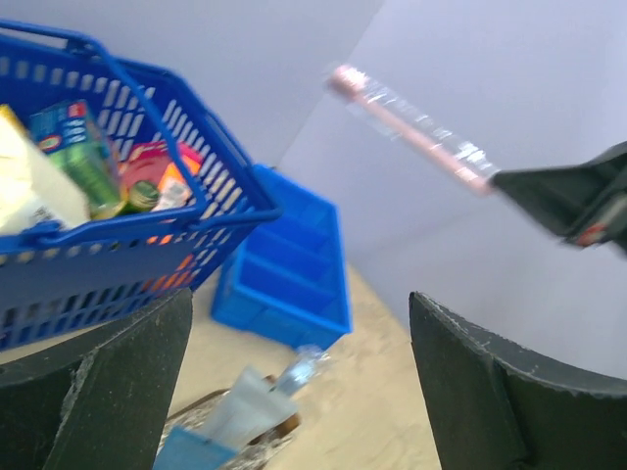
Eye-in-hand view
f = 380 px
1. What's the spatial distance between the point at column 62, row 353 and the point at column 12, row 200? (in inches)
~8.9 inches
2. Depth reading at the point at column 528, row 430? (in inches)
~2.6 inches
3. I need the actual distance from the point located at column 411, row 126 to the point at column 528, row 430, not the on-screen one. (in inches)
~12.5 inches
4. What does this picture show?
A blue basket of packaged items sits on a light tabletop near an open blue container and some small items, while a dark gripper at the right holds a long pinkish object and two dark gripper fingers show at the bottom.
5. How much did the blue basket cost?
Can't tell from the photo.
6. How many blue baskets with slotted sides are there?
There is one blue basket with slotted sides.
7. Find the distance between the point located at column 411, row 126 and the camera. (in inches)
~13.7 inches
